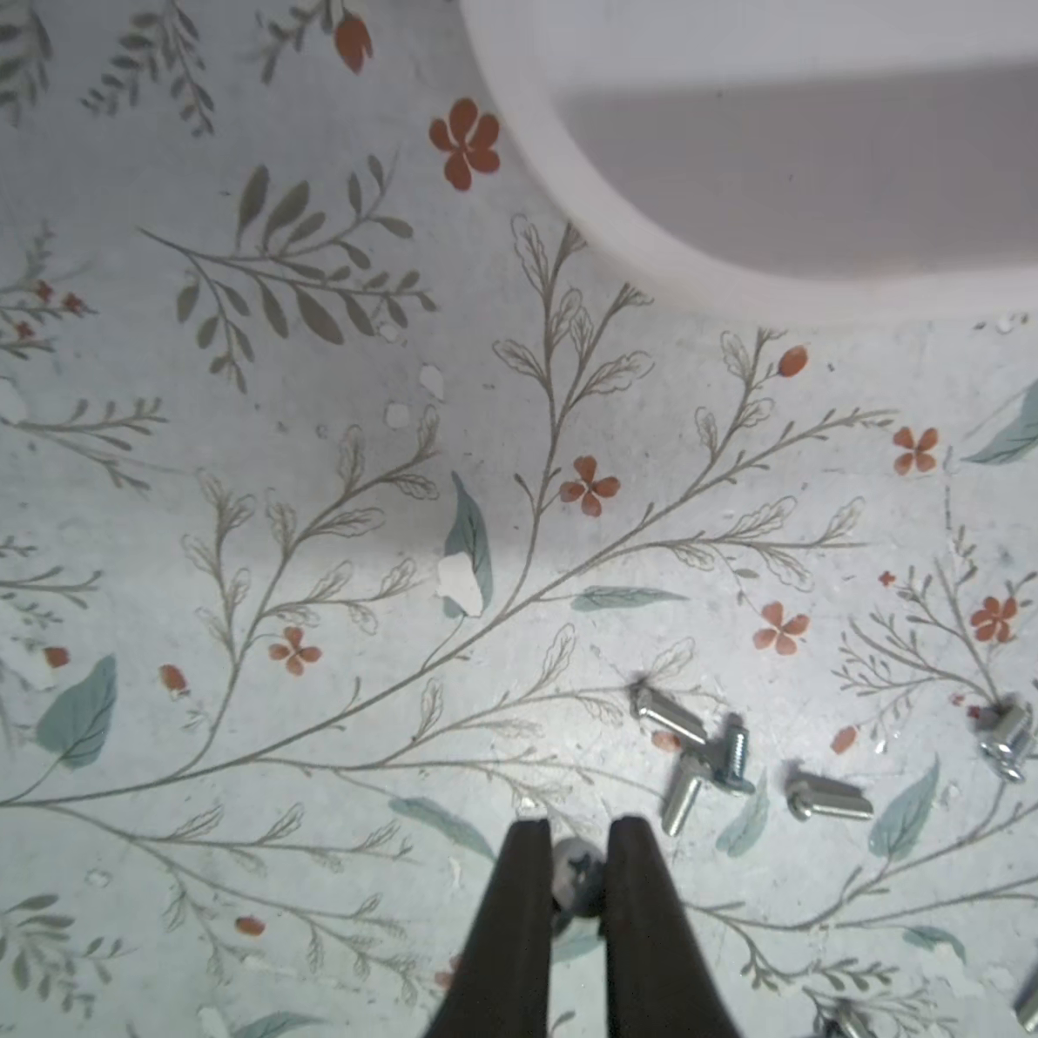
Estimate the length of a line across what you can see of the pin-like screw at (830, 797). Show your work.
Real size ≈ 2.2 cm
Edges: (787, 798), (865, 797)
Size in pixels = sqrt((865 - 787)^2 + (798 - 797)^2) = 78 px
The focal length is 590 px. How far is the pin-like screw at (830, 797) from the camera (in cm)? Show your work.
Distance from the camera = focal length * real size / size in pixels = 590 * 2.2 / 78 = 16.6 cm
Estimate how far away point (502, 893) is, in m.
0.076
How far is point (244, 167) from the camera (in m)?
0.135
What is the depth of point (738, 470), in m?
0.147
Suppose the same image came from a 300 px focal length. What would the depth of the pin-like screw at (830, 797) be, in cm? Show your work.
Distance from the camera = focal length * real size / size in pixels = 300 * 2.2 / 78 = 8.5 cm
